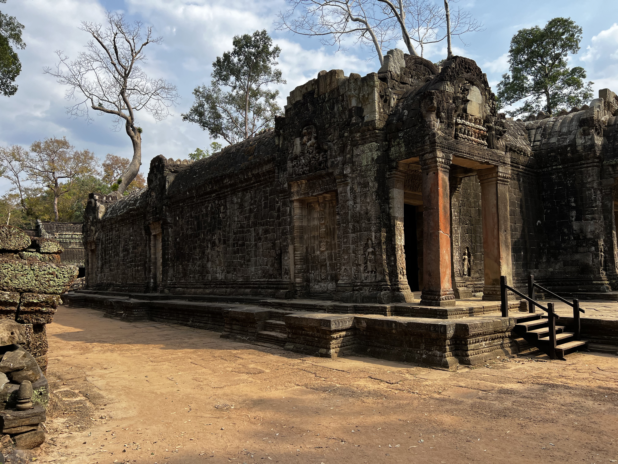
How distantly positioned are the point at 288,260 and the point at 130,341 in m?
3.75

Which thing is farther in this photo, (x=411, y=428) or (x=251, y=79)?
(x=251, y=79)

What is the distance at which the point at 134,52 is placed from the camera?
26828 millimetres

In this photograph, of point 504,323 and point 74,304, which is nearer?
point 504,323

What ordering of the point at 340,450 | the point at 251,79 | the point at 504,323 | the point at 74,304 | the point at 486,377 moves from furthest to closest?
1. the point at 251,79
2. the point at 74,304
3. the point at 504,323
4. the point at 486,377
5. the point at 340,450

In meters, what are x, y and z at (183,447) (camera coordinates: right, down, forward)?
(-0.98, 1.69, 3.46)

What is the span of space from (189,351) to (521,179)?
8444 mm

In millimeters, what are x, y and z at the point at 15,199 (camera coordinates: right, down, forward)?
(-27344, -3043, 41000)

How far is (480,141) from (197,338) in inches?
276

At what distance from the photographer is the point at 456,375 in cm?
548

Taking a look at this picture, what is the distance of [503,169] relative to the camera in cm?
873

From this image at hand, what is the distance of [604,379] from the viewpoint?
17.0 feet

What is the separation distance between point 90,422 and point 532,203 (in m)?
10.3

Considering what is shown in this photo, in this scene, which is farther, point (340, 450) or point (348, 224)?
point (348, 224)

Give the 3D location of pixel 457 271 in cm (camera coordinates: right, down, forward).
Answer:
(322, 87, 954)

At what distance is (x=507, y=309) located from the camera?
6793 mm

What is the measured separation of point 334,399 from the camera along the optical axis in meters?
4.68

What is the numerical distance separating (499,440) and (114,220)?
741 inches

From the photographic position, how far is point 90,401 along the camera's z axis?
4754 millimetres

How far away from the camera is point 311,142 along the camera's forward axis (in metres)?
9.37

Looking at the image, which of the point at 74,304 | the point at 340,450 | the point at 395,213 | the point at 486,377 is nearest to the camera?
the point at 340,450

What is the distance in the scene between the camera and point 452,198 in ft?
31.3

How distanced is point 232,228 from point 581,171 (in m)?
8.88
